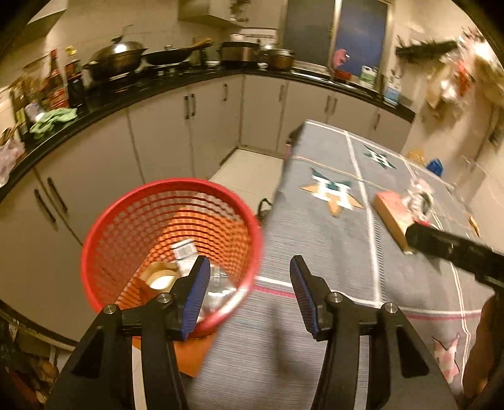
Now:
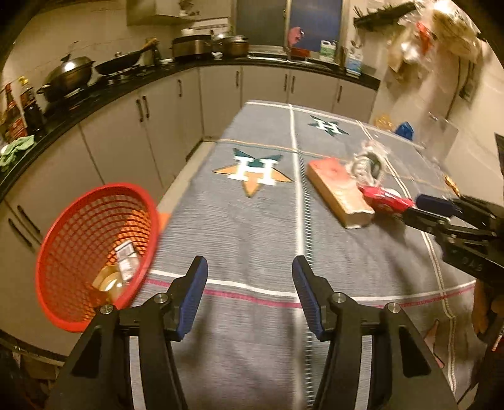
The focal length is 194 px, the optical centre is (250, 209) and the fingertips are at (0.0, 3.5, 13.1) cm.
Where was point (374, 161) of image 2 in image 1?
[425, 199]
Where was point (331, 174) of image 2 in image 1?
[395, 207]
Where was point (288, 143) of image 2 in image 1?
[352, 171]
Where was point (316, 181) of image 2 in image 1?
[382, 211]
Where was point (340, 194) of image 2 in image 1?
[403, 225]
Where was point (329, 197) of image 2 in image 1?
[393, 225]
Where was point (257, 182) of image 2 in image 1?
[337, 204]
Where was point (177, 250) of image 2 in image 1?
[281, 258]
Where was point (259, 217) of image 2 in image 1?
[344, 236]
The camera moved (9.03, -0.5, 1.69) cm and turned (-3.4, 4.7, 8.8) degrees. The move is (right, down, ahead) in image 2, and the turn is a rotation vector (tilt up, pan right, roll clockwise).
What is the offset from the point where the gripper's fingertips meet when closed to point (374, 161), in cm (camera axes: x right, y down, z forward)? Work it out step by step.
Match in image 1: (425, 199)
Lens distortion: too large to triangulate
Depth by eye ≈ 22.1 cm
Right of the camera ≈ 17.0 cm
Down from the camera ≈ -6.6 cm
Offset = (right, down, depth) - fingertips = (17.0, -6.6, 22.1) - (0.0, 3.5, 13.1) = (17.0, -10.1, 9.0) cm
If I closed now, would that point be between the fingertips? no
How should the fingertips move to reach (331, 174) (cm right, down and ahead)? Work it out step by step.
Match in image 1: (395, 207)
Lens distortion: too large to triangulate
Depth by eye ≈ 23.4 cm
Right of the camera ≈ 10.6 cm
Down from the camera ≈ -4.5 cm
Offset = (right, down, depth) - fingertips = (10.6, -4.5, 23.4) - (0.0, 3.5, 13.1) = (10.6, -8.0, 10.3) cm
If I closed now, would that point be between the fingertips? no
